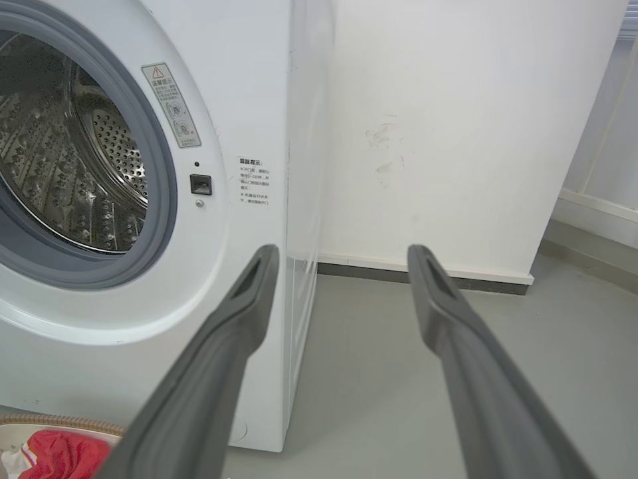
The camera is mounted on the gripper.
The range from the camera to the surface at (490,414) is 6.0 centimetres.
The front-to-back separation from the surface at (510,152) back to the surface at (498,264) is 15.1 centimetres.
Of the surface at (436,340) and the surface at (218,198), the one nearer the lens is the surface at (436,340).
The surface at (510,152) and the surface at (218,198) sit about 82.0 centimetres from each other.
Taking depth into account, the surface at (498,264) and the surface at (60,378) are 109.5 centimetres apart.
From the viewpoint of this photo, the surface at (597,110) is 120.6 centimetres away.
The direct distance between the surface at (597,110) and the surface at (436,340) works out to 164.7 centimetres.
